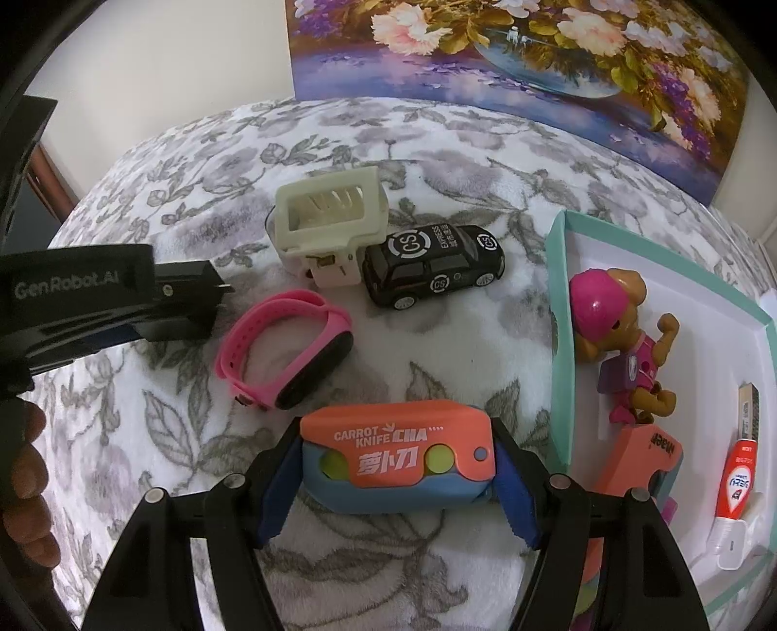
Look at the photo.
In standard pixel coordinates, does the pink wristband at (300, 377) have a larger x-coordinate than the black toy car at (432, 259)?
No.
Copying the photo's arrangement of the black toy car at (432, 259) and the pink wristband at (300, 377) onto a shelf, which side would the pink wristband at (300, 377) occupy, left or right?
Left.
